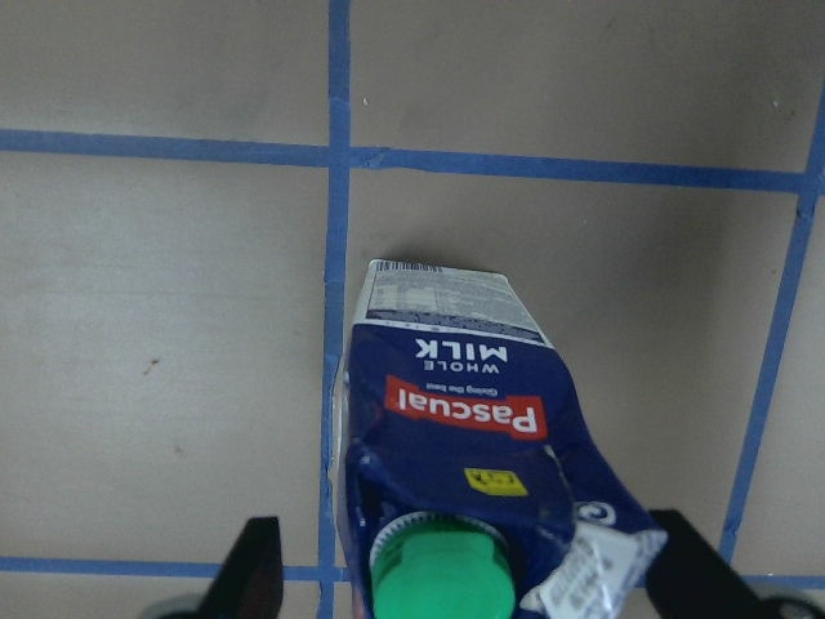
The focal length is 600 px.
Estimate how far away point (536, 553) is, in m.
0.123
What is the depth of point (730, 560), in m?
0.364
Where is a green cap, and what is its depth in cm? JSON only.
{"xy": [440, 566], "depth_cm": 12.4}
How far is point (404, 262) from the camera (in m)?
0.305
